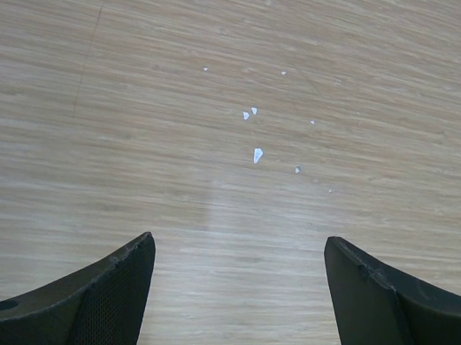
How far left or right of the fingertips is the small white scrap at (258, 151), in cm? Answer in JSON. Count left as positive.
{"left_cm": -1.4}

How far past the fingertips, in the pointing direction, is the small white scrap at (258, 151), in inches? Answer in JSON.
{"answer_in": 7.4}

